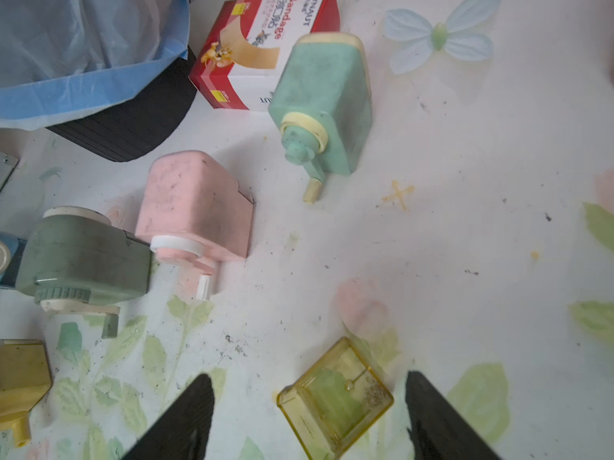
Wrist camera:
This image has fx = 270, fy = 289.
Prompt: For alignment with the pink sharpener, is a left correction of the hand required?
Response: yes

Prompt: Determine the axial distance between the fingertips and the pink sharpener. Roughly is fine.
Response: 0.10 m

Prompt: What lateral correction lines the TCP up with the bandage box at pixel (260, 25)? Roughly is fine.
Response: 0.05 m left

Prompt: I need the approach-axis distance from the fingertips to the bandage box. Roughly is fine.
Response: 0.26 m

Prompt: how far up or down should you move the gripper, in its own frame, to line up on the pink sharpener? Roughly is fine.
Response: 0.02 m up

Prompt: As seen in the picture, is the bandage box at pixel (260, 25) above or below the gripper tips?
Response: above

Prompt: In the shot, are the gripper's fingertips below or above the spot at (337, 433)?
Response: above

